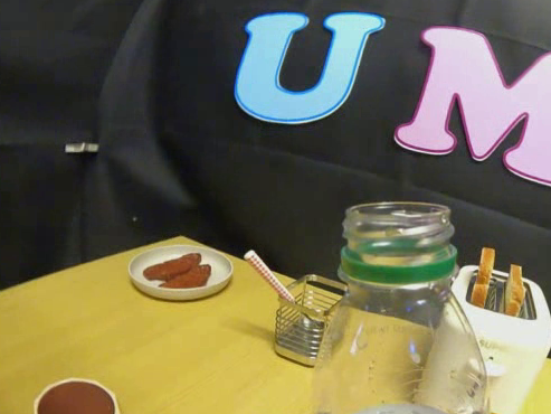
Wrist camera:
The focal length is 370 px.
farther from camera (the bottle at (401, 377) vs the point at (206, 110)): The point at (206, 110).
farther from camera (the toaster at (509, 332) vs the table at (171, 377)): The table.
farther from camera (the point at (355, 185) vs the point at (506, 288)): The point at (355, 185).
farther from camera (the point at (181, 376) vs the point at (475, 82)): The point at (475, 82).
